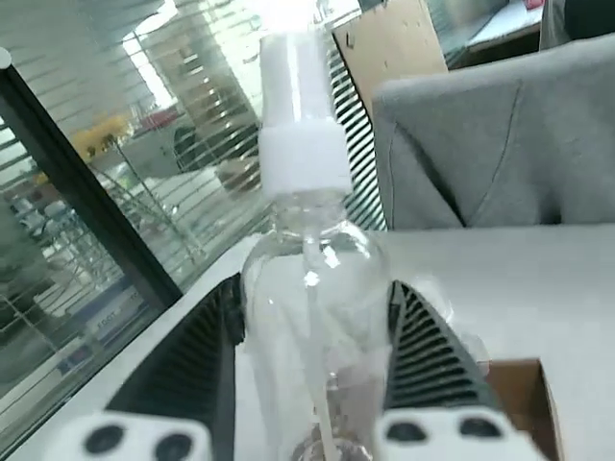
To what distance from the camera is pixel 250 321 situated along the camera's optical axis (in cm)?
12.1

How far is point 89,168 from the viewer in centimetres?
69.8

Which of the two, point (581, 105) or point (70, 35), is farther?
point (70, 35)

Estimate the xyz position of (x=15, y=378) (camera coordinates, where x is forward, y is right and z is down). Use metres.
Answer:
(0.640, -0.420, 0.225)

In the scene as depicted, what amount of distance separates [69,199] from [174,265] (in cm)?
20.7

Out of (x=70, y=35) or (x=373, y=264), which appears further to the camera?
(x=70, y=35)

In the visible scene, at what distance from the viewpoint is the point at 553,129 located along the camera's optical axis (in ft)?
1.239

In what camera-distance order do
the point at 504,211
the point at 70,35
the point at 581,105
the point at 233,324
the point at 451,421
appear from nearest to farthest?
1. the point at 451,421
2. the point at 233,324
3. the point at 581,105
4. the point at 504,211
5. the point at 70,35

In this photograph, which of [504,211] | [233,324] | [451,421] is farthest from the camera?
[504,211]

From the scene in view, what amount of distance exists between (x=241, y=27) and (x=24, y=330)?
2.161ft

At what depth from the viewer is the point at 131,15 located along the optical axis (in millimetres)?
726

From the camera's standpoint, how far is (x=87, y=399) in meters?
0.618

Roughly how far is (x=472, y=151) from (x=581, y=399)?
0.245 metres

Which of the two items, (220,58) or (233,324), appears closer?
(233,324)

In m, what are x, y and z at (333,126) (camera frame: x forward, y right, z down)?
(0.114, 0.008, -0.026)

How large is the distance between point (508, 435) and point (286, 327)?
5.9 cm

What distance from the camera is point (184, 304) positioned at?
72.7 cm

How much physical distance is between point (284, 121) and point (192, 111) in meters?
0.752

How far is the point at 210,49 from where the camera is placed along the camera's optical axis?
2.718 feet

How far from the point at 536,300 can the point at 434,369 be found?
35.6 centimetres

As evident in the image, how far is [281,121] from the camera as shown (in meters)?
0.113

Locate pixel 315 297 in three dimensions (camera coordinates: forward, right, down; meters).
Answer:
(0.115, 0.004, 0.019)

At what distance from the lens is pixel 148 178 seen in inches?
30.12
